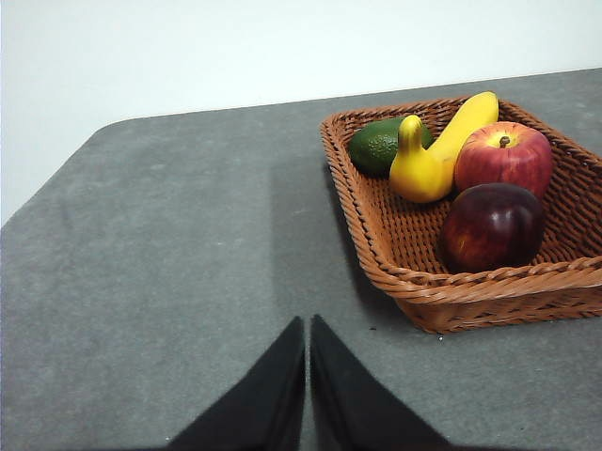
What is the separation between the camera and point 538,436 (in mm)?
209

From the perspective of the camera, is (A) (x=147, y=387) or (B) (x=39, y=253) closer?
(A) (x=147, y=387)

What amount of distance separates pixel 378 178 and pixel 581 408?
0.861 ft

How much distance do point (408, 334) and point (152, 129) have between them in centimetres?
53.1

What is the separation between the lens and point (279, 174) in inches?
18.88

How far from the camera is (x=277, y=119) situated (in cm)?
64.0

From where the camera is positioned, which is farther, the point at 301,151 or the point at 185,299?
the point at 301,151

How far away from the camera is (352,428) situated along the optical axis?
70 millimetres

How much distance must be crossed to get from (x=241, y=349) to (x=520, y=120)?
1.059ft

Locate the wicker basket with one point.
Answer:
(395,254)

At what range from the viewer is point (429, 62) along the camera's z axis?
690 millimetres

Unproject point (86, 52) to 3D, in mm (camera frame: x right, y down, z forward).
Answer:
(-327, -257, 633)

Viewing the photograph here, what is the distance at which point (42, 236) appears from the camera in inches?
16.09

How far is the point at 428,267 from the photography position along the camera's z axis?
30.9cm

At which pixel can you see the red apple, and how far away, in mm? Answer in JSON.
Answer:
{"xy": [504, 157], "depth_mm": 310}

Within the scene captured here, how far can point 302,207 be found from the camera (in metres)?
0.414

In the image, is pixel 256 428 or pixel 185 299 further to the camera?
pixel 185 299

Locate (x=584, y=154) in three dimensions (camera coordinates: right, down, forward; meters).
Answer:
(0.207, -0.054, 0.322)

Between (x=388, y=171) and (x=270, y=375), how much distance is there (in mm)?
349
